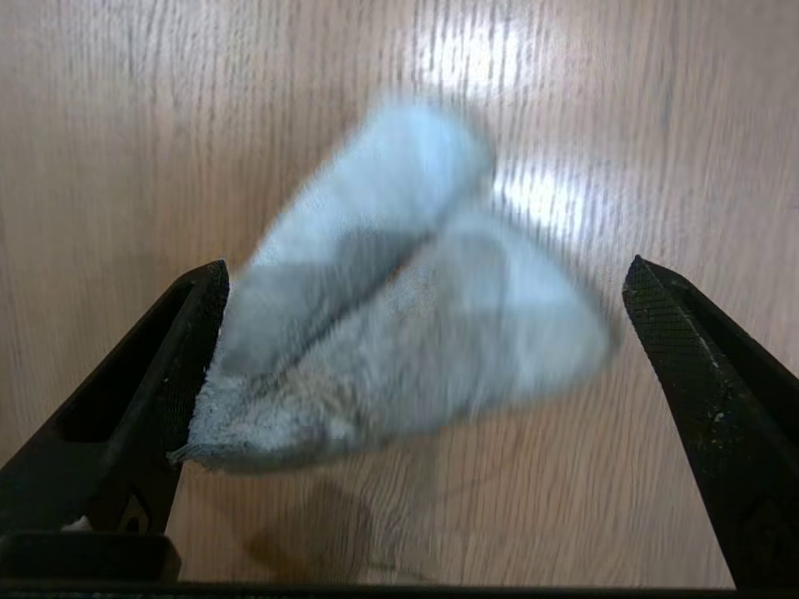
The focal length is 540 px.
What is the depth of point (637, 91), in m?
0.41
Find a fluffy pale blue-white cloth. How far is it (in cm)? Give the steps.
Location: (408, 323)
Endpoints: (327, 165), (403, 434)
Span in the image = sqrt((403 - 327)**2 + (434 - 165)**2) = 280 px
Real span ~ 23.7 cm
Distance = focal length * real span / span in the image = 540 * 23.7 / 280 = 45.7 cm
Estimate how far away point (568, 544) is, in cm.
47.6
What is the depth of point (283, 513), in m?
0.49
